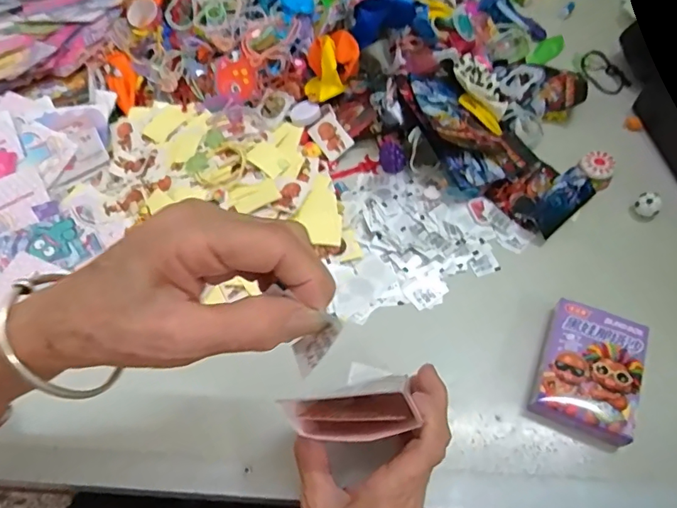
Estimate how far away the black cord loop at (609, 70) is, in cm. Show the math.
Endpoints: (583, 55), (621, 90)
Actual size ≈ 5.8 cm
Size in pixels = √((621 - 583)² + (90 - 55)²) = 52 px
Focal length ≈ 480 px
Depth = focal length · actual size / size in pixels = 480 · 5.8 / 52 = 53.5 cm
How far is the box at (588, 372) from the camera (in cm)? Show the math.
Endpoints: (608, 312), (576, 429)
Actual size ≈ 9.2 cm
Size in pixels = √((608 - 576)² + (429 - 312)²) = 121 px
Depth = focal length · actual size / size in pixels = 480 · 9.2 / 121 = 36.5 cm
